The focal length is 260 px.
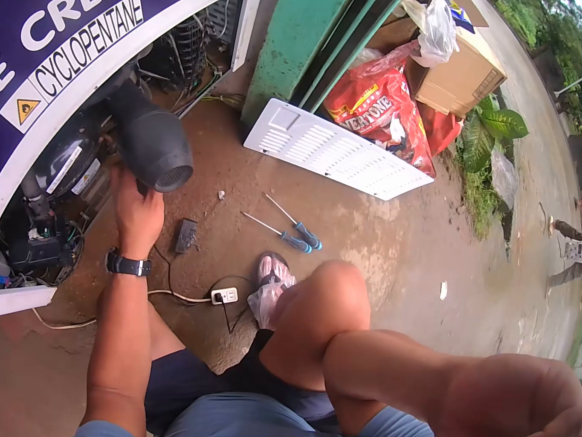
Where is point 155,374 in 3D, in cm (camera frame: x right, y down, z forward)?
(-27.8, 33.7, 43.5)

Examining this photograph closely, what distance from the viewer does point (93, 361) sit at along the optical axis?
0.25 metres

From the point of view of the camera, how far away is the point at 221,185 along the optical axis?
78.1 centimetres

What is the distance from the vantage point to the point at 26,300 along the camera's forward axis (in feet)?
0.88

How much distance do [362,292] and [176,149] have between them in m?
0.33

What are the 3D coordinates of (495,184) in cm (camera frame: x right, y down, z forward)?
(134.4, -22.6, 130.2)

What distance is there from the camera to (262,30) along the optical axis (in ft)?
1.52

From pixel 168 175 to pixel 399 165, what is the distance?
74.2 centimetres

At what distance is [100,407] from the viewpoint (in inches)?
7.69

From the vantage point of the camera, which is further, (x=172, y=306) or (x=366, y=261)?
(x=366, y=261)

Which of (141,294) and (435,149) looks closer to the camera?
(141,294)

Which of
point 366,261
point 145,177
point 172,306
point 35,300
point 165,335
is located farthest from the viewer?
point 366,261

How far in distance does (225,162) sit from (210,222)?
197 millimetres

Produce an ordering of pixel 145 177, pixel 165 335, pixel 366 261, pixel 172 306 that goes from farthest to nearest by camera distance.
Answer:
pixel 366 261, pixel 172 306, pixel 165 335, pixel 145 177

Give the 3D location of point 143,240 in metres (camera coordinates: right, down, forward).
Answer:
(-0.196, 0.029, 0.311)

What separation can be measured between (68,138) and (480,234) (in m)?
1.83

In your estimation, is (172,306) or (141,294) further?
(172,306)

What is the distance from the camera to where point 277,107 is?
2.033 feet

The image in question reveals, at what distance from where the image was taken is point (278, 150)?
820 mm

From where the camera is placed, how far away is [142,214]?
306 millimetres

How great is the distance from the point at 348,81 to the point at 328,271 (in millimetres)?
420

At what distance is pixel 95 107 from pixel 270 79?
40.3 cm

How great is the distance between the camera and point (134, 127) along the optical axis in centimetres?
24.9
